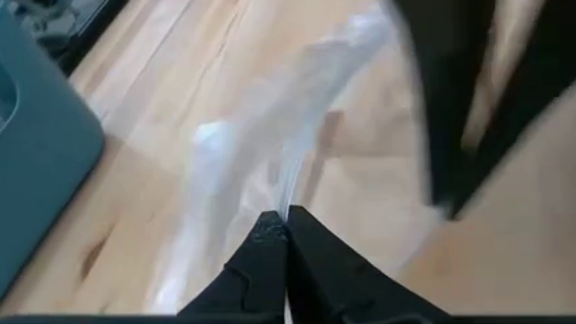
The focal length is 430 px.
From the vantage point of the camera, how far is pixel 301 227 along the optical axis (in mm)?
94

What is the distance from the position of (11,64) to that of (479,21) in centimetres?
26.0

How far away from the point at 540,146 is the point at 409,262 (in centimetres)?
6.9

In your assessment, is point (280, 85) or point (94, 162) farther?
point (94, 162)

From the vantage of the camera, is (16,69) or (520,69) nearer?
(520,69)

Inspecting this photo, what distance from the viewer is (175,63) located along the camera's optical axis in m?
0.365

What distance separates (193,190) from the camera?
25.2 cm

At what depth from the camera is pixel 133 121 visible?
337mm

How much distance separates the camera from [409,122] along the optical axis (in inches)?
8.43

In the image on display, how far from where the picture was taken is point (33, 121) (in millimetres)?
263

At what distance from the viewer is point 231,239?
217mm

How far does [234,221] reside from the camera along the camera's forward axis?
224 millimetres

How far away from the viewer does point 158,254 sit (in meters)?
0.233

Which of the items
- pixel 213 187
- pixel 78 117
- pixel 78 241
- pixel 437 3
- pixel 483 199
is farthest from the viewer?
pixel 78 117

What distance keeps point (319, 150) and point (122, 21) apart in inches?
15.01

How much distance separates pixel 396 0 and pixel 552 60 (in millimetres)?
37

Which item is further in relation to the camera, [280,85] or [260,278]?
[280,85]

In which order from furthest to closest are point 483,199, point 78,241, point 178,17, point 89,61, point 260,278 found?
point 89,61 > point 178,17 > point 78,241 > point 483,199 > point 260,278

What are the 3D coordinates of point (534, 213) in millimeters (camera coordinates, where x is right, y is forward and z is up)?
(88, 164, -18)

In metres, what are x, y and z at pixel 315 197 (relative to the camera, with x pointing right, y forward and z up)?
(0.012, 0.211, -0.017)

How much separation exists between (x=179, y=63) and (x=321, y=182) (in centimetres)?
20.7

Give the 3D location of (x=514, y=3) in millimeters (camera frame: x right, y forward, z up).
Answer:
(116, 233, 82)

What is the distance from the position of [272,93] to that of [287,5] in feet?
0.326
